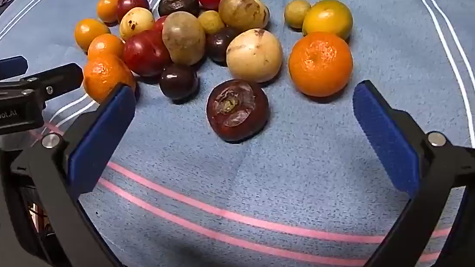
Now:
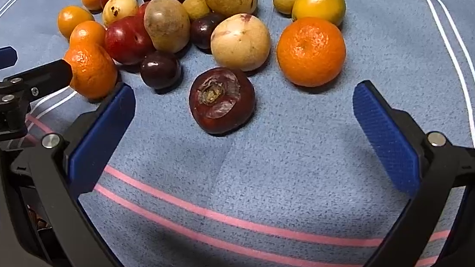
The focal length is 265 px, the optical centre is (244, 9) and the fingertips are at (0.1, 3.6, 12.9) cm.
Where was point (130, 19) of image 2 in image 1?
[148, 33]
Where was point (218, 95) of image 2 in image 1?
[234, 105]
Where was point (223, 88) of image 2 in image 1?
[239, 99]
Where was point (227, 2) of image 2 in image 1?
[241, 17]
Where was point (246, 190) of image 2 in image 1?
[261, 192]
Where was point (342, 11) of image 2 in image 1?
[349, 25]
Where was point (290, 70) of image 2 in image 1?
[301, 81]
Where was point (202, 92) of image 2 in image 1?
[219, 102]
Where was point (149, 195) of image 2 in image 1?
[169, 198]
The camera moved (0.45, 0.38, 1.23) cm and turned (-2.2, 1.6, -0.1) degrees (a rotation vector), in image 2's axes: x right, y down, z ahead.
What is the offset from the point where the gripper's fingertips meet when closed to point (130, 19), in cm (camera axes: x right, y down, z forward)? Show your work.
In image 1: (148, 33)
Lens distortion: too large to triangulate
Depth ≈ 19.4 cm
Right of the camera ≈ -8.9 cm
Down from the camera ≈ 0.9 cm
From the fingertips = (right, down, depth) - fingertips = (-8.9, 0.9, 19.4) - (0.1, 3.6, 12.9) = (-9.0, -2.7, 6.5) cm
Between the fingers? no
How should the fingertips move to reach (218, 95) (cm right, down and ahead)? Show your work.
In image 1: (234, 105)
Lens distortion: small
Without the rotation = (234, 105) rotated by (2.2, -1.6, 0.1) degrees = (227, 94)
Shift in x = 227 - 218 = 9 px, too small to triangulate
Depth ≈ 14.9 cm
Right of the camera ≈ -1.5 cm
Down from the camera ≈ 5.1 cm
From the fingertips = (right, down, depth) - fingertips = (-1.5, 5.1, 14.9) - (0.1, 3.6, 12.9) = (-1.6, 1.5, 2.0) cm
Between the fingers? no
